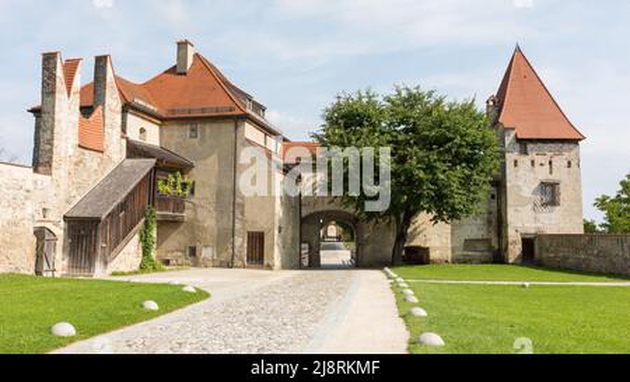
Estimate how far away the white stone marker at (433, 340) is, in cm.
812.5
